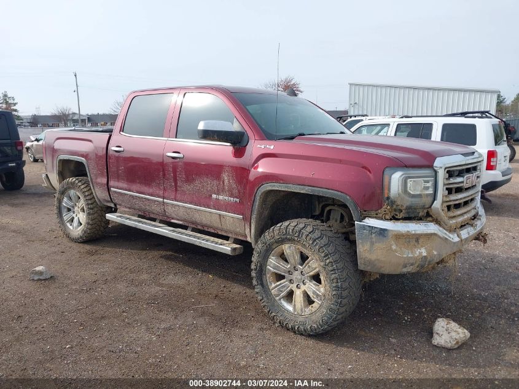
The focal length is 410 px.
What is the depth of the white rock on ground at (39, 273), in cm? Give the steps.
Opposite edges: (29, 276), (52, 275)
Real size ~ 25.0 cm
Size in the image = sqrt((52 - 29)**2 + (276 - 275)**2) = 23 px
Distance = focal length * real size / size in the image = 410 * 25.0 / 23 = 445.7 cm
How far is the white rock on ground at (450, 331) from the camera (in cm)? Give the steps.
Opposite edges: (432, 334), (470, 334)
Real size ~ 28.6 cm
Size in the image = 470 - 432 = 38 px
Distance = focal length * real size / size in the image = 410 * 28.6 / 38 = 308.6 cm
